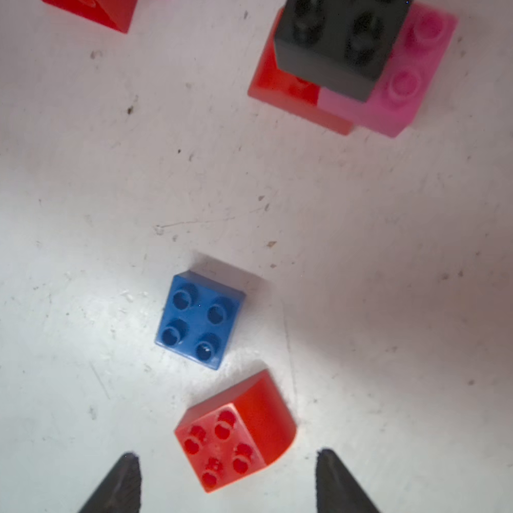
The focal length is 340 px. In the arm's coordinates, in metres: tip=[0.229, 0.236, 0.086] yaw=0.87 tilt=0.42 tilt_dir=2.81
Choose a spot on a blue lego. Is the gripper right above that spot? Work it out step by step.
Blue lego: at (201, 317)
Spot straight below the gripper: (257, 376)
Gap right in the picture ≈ -0.024 m
Gap up in the picture ≈ 0.028 m
Picture right, in the arm's axes = (cos(yaw), sin(yaw)) = (cos(0.87), sin(0.87)) = (0.645, 0.764)
Picture up, in the arm's axes = (-sin(yaw), cos(yaw)) = (-0.764, 0.645)
Move = gap right * picture right + gap up * picture up = -0.024 * (0.645, 0.764) + 0.028 * (-0.764, 0.645) = (-0.037, 0.000) m
Goal = tip + move = (0.229, 0.236) + (-0.037, 0.000) = (0.192, 0.236) m
Length of the move = sqrt((-0.037)^2 + 0.000^2) = 0.037 m
Lined up (within 0.02 m)? 0.037 >= 0.02, so no
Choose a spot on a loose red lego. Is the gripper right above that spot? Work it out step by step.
Loose red lego: at (235, 433)
Spot straight below the gripper: (257, 376)
Gap right in the picture ≈ -0.009 m
Gap up in the picture ≈ -0.022 m
Picture right, in the arm's axes = (cos(yaw), sin(yaw)) = (cos(0.87), sin(0.87)) = (0.645, 0.764)
Picture up, in the arm's axes = (-sin(yaw), cos(yaw)) = (-0.764, 0.645)
Move = gap right * picture right + gap up * picture up = -0.009 * (0.645, 0.764) + (-0.022) * (-0.764, 0.645) = (0.011, -0.021) m
Goal = tip + move = (0.229, 0.236) + (0.011, -0.021) = (0.240, 0.215) m
Length of the move = sqrt(0.011^2 + (-0.021)^2) = 0.024 m
Lined up (within 0.02 m)? 0.024 >= 0.02, so no
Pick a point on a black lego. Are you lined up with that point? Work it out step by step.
Black lego: at (341, 21)
Spot straight below the gripper: (257, 376)
Gap right in the picture ≈ 0.027 m
Gap up in the picture ≈ 0.118 m
Picture right, in the arm's axes = (cos(yaw), sin(yaw)) = (cos(0.87), sin(0.87)) = (0.645, 0.764)
Picture up, in the arm's axes = (-sin(yaw), cos(yaw)) = (-0.764, 0.645)
Move = gap right * picture right + gap up * picture up = 0.027 * (0.645, 0.764) + 0.118 * (-0.764, 0.645) = (-0.073, 0.097) m
Goal = tip + move = (0.229, 0.236) + (-0.073, 0.097) = (0.156, 0.333) m
Length of the move = sqrt((-0.073)^2 + 0.097^2) = 0.121 m
Lined up (within 0.02 m)? 0.121 >= 0.02, so no
